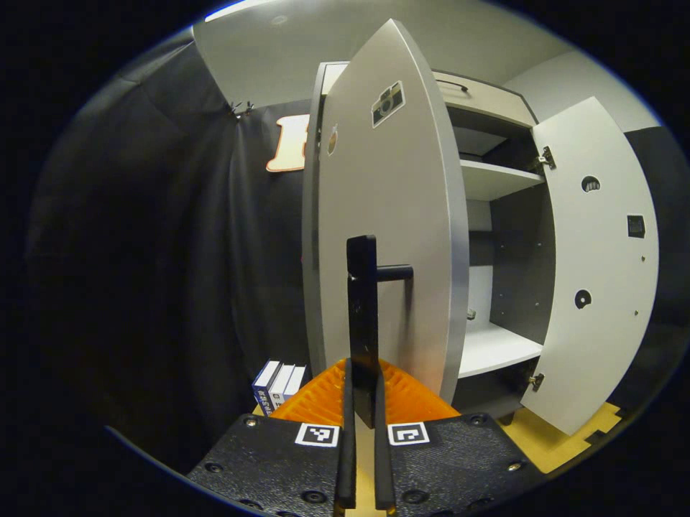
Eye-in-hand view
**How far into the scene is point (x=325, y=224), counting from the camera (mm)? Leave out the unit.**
279

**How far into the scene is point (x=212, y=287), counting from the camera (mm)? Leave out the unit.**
624

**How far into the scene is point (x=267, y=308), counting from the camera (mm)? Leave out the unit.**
740

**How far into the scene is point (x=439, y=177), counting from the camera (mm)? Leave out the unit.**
102

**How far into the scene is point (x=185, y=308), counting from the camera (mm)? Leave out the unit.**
498

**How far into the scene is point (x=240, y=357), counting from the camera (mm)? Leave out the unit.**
677

